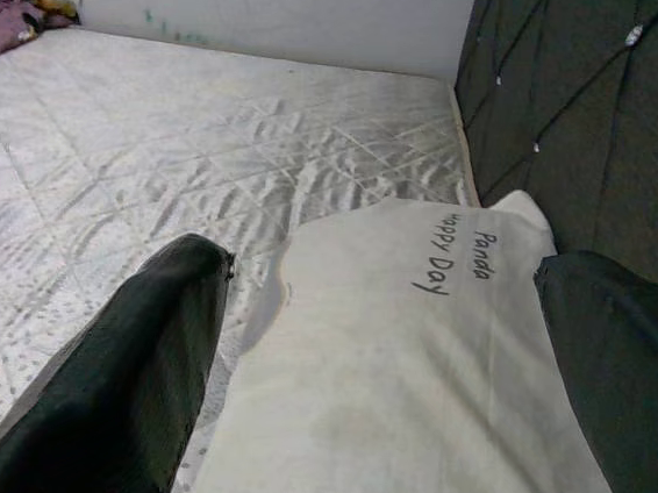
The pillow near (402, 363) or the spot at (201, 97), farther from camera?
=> the spot at (201, 97)
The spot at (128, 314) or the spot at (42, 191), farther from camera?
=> the spot at (42, 191)
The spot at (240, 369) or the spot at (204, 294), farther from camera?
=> the spot at (240, 369)
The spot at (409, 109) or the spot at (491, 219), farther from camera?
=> the spot at (409, 109)
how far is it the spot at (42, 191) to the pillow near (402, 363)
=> ~66.5 centimeters
